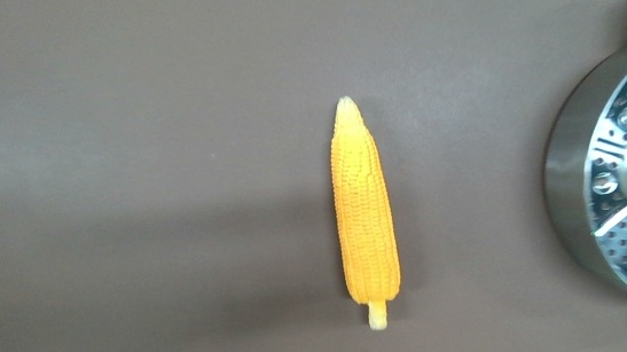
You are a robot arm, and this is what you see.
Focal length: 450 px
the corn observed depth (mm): 378
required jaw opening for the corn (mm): 47
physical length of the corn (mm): 207
